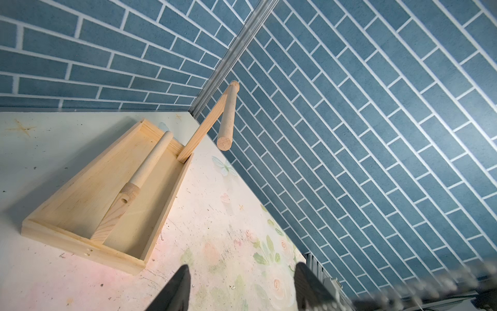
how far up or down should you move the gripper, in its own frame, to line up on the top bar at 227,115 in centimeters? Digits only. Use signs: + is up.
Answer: 3.6
